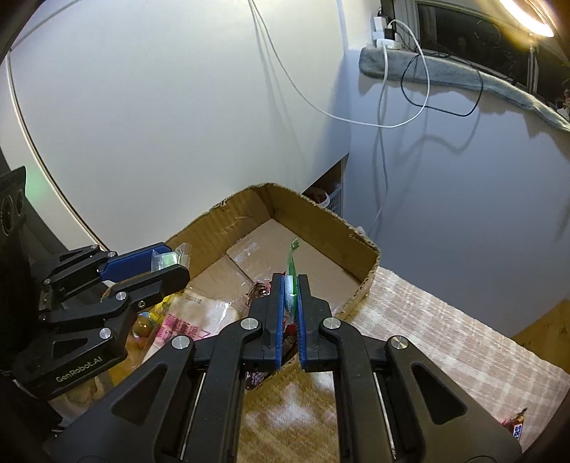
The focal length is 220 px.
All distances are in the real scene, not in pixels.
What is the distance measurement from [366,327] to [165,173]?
30.2cm

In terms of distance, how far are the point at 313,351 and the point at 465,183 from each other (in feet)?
1.888

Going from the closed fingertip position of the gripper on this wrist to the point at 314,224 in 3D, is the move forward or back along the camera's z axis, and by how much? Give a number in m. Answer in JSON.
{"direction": "forward", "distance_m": 0.102}

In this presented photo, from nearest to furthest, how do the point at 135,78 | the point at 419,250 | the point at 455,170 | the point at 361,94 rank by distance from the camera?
the point at 135,78, the point at 455,170, the point at 361,94, the point at 419,250

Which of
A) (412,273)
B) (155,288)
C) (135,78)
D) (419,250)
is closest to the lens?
(155,288)

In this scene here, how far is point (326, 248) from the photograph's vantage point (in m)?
0.233

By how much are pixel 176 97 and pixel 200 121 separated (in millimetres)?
53

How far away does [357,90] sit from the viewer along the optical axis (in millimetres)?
470

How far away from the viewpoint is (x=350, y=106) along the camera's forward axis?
0.519 m

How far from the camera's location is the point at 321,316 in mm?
87

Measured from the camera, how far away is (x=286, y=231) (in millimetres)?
272

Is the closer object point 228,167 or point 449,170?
point 228,167

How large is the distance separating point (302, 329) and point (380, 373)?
36mm

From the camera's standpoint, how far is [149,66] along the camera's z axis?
6.72 inches

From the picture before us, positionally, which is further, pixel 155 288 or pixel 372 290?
pixel 372 290

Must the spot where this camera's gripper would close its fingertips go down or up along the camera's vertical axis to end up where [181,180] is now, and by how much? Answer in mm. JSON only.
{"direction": "up", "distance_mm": 100}

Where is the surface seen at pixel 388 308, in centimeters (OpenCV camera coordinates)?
(10.1, 8.3, 18.9)

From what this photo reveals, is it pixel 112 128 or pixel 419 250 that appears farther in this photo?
pixel 419 250

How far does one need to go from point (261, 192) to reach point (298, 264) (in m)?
0.095

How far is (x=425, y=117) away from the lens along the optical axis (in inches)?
15.58

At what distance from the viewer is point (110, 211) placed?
0.215 m

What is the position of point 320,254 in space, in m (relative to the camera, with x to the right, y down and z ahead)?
(0.038, 0.033, 0.242)

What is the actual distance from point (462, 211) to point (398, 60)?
41.8cm

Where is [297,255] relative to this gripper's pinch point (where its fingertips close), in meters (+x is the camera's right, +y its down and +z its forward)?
(0.011, -0.001, 0.116)

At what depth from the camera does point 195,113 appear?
25.4 cm

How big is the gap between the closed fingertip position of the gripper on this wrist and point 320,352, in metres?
0.063

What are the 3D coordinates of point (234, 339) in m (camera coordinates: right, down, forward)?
(-0.018, 0.040, 0.069)
